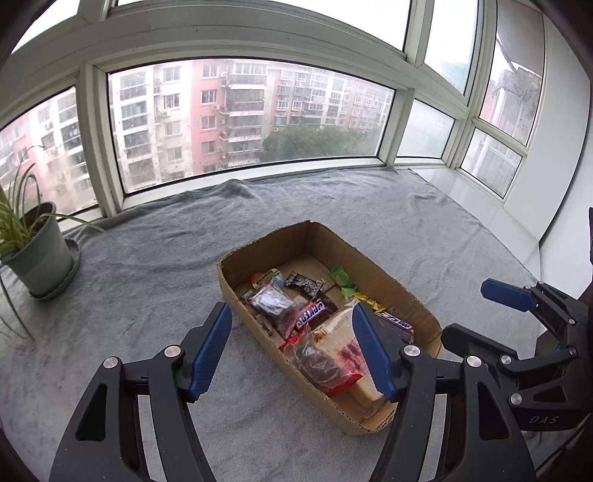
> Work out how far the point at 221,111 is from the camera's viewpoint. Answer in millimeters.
Approximately 422 mm.
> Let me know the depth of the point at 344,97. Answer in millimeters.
Approximately 550 mm.
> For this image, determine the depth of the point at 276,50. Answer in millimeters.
Approximately 342 mm.
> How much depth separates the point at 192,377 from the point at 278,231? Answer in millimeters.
Approximately 253 mm.
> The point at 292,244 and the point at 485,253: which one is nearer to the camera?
The point at 292,244.
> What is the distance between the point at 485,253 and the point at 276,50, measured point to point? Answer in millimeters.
Approximately 734 mm.
